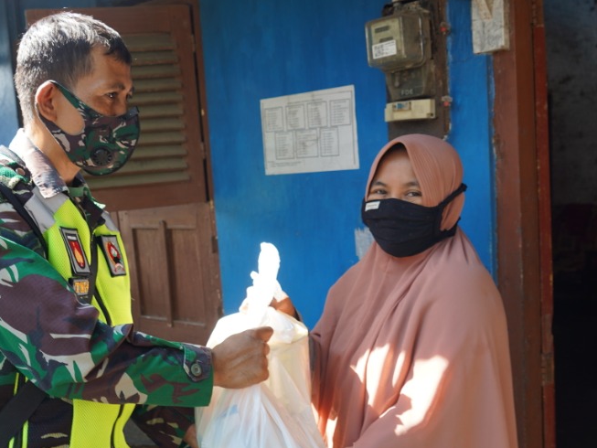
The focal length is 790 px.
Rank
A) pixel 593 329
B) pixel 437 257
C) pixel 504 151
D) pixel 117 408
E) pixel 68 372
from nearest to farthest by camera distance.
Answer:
pixel 68 372 → pixel 117 408 → pixel 437 257 → pixel 504 151 → pixel 593 329

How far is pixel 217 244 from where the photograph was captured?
12.6 ft

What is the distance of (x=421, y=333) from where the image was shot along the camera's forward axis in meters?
2.07

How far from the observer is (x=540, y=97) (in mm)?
2680

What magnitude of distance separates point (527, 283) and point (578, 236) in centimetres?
741

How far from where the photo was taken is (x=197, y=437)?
1995mm

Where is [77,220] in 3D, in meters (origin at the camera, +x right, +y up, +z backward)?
(-0.50, 0.01, -1.76)

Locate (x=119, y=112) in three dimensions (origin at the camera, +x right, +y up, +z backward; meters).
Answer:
(-0.41, 0.26, -1.82)

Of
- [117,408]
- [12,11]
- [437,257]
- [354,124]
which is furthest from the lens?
[12,11]

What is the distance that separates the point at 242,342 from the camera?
5.82ft

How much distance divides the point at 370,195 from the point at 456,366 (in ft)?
1.90

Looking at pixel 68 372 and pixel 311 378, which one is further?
pixel 311 378

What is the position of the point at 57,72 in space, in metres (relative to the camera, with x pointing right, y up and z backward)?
(-0.53, 0.34, -1.74)

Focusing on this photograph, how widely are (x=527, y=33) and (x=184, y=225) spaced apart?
200 cm

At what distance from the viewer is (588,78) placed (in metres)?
10.1

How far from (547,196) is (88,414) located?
1.69 m

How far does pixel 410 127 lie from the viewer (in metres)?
2.84

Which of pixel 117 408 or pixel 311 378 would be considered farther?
pixel 311 378

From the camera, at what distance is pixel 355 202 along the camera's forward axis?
314cm

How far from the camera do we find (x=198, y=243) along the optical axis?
396 centimetres

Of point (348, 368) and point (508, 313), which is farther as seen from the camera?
point (508, 313)

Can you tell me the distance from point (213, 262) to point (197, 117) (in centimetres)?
71

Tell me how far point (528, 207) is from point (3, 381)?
1.74 metres
